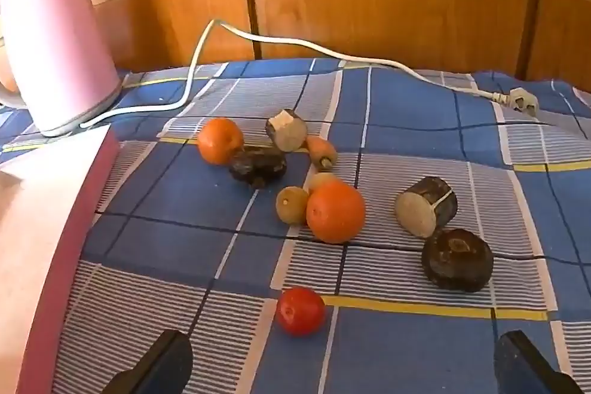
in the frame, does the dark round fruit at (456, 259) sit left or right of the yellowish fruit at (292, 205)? Right.
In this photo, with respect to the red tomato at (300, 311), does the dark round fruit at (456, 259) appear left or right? Right.
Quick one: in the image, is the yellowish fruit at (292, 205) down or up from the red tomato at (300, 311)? Up.
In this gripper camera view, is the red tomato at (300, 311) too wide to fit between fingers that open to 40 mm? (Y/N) N.
